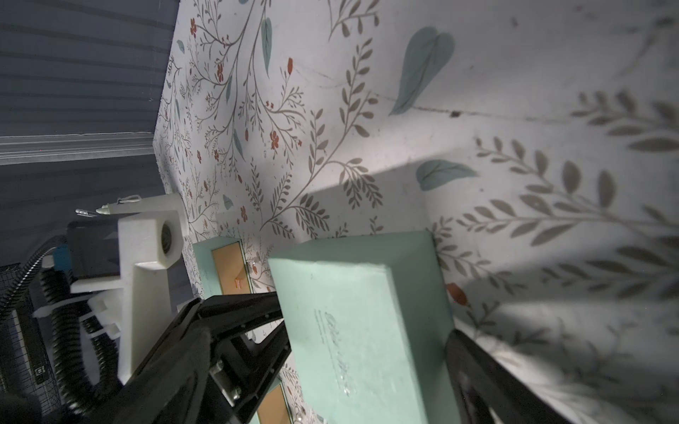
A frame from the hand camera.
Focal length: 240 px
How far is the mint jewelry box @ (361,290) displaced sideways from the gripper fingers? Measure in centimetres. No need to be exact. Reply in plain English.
Measured sideways from the fingers, the position of the mint jewelry box @ (361,290) is 1 centimetre to the right.
